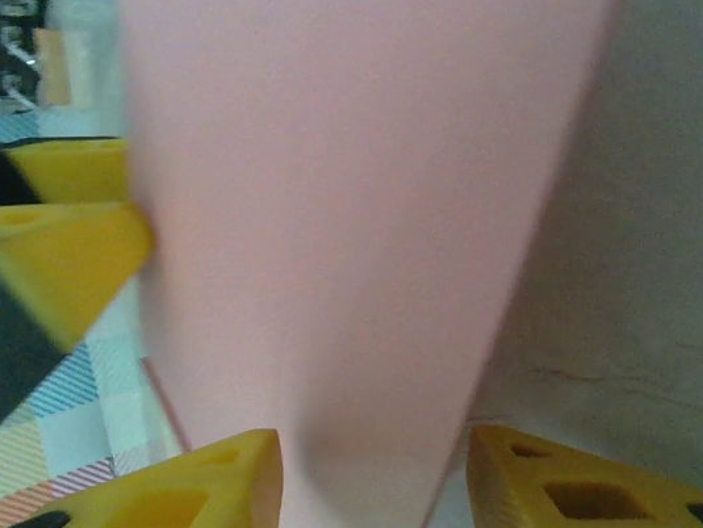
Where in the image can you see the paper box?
[344,208]

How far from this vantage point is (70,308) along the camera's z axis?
13.5 centimetres

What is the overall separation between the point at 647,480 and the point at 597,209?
41mm

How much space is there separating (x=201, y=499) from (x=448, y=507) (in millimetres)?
82

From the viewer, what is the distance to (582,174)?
8.4 cm

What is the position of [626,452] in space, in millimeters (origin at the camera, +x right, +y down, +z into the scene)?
(48, 33, 87)

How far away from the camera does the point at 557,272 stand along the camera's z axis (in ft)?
0.30

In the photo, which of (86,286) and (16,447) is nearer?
(86,286)

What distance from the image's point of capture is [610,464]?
0.07m

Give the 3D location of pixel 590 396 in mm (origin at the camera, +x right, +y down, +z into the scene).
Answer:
(43, 24, 91)

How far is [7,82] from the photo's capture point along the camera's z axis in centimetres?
53.6

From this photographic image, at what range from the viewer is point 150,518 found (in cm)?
7.3

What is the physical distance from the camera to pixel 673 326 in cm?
7.7

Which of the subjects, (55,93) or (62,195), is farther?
(55,93)

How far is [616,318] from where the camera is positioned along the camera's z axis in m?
0.08

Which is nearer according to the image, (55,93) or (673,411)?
(673,411)

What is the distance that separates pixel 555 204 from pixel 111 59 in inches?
12.22

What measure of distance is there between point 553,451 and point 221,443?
52mm
